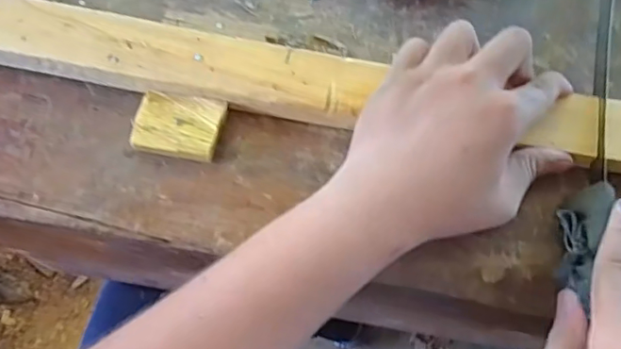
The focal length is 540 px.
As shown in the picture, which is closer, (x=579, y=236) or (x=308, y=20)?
(x=579, y=236)

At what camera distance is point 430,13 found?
1.208ft

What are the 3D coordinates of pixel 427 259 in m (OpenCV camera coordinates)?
(0.069, 0.049, 0.311)

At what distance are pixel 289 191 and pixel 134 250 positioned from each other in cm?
20.5

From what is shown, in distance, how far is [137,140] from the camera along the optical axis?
33.0 centimetres

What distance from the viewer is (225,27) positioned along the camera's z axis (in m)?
0.355

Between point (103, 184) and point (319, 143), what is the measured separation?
13.1cm

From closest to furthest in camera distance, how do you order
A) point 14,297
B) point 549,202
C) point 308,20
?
point 549,202 → point 308,20 → point 14,297

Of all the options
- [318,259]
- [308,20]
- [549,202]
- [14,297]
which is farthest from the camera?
[14,297]

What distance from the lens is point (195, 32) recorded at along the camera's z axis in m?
0.345

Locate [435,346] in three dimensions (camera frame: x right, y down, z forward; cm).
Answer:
(22.0, 29.5, 93.3)

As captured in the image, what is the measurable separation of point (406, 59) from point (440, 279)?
5.10 inches

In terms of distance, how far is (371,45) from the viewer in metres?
0.360

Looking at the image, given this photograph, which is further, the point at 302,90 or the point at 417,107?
the point at 302,90

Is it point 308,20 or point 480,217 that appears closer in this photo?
point 480,217

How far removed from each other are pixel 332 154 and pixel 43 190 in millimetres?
171

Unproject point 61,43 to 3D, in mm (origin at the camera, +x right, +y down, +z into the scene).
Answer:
(-148, -79, 337)

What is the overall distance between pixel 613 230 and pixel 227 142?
227 mm

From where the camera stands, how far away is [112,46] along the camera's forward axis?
1.106 ft

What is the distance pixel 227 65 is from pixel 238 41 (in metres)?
0.019

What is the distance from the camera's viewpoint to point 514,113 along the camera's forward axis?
0.887ft

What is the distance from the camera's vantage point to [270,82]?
1.088 ft

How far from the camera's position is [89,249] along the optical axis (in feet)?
1.538
